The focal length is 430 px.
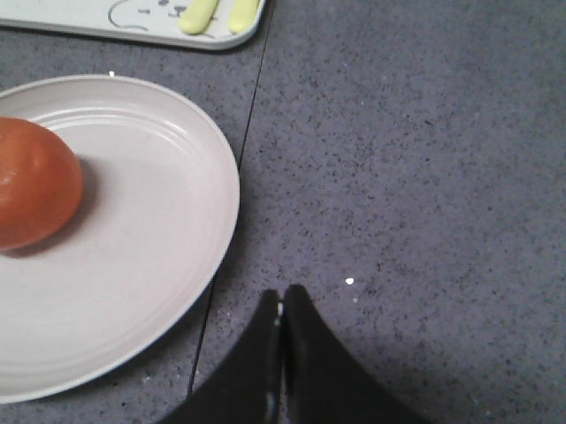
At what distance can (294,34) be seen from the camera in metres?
0.35

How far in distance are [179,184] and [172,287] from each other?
70 millimetres

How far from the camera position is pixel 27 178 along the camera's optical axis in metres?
0.21

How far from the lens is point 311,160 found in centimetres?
28.3

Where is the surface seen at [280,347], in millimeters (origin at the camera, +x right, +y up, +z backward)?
(0, -30, -90)

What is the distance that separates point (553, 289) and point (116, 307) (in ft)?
0.76

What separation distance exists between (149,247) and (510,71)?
289 millimetres

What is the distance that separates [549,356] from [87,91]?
30.9cm

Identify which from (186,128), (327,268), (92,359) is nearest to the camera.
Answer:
(92,359)

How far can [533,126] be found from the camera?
11.79 inches

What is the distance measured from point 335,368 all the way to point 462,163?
239 millimetres

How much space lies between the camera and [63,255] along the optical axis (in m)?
0.24

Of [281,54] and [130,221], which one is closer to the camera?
[130,221]

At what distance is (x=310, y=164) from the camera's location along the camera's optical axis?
11.06 inches

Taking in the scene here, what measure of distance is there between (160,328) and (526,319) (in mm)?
183

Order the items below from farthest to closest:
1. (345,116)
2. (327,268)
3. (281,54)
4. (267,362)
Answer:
(281,54), (345,116), (327,268), (267,362)

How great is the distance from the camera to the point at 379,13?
1.216 feet

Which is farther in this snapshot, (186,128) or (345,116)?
(345,116)

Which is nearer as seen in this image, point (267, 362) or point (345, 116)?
point (267, 362)

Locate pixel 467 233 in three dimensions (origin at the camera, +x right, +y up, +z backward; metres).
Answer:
(0.108, -0.018, -0.253)

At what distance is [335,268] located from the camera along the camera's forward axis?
0.792 ft

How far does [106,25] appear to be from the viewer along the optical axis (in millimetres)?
355

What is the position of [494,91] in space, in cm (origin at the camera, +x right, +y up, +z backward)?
(15.6, 8.0, -31.9)
